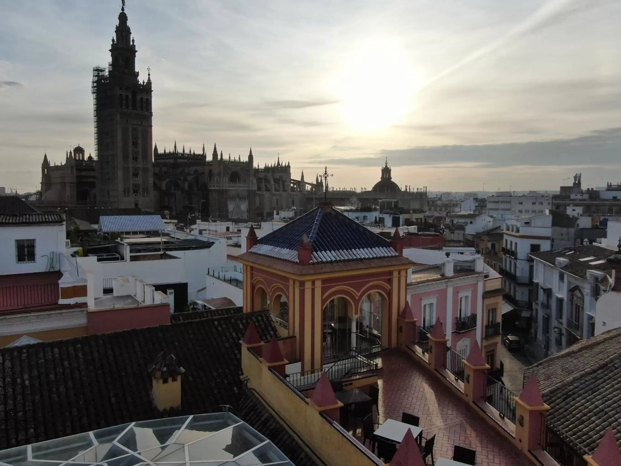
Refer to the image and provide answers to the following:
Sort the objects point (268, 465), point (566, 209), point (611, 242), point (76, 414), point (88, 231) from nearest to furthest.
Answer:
point (268, 465), point (76, 414), point (611, 242), point (88, 231), point (566, 209)

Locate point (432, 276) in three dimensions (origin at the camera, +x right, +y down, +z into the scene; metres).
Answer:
(5.35, 1.92, 21.70)

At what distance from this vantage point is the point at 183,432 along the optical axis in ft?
26.4

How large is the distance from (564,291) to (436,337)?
68.1ft

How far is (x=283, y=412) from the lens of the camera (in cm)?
904

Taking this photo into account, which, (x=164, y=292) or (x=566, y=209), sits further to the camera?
(x=566, y=209)

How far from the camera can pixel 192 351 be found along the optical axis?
35.9ft

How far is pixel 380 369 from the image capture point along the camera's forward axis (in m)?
10.9

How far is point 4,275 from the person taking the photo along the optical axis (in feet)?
60.7

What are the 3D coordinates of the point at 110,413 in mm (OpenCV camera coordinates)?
(-3706, 3341, 9176)

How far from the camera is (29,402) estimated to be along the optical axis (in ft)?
29.5

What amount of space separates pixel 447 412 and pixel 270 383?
11.2 ft

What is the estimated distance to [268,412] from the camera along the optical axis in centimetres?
957

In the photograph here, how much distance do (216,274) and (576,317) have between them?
19.7m

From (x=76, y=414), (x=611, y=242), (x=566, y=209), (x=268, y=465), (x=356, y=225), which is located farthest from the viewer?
(x=566, y=209)

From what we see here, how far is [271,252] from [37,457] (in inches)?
239

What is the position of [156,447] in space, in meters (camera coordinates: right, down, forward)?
(-2.33, 3.25, 7.56)

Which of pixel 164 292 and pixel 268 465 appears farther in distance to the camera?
pixel 164 292

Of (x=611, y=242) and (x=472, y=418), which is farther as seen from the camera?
(x=611, y=242)

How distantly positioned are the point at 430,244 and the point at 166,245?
16.7 m

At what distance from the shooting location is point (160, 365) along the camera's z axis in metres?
9.42

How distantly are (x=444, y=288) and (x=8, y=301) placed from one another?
16.3m

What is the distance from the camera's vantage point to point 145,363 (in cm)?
1029
